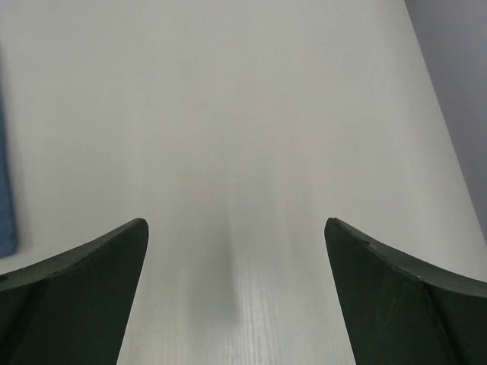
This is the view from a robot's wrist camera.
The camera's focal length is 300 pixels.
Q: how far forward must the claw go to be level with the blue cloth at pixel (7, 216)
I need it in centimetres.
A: 4.6 centimetres
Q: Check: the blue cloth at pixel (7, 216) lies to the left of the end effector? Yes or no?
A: yes
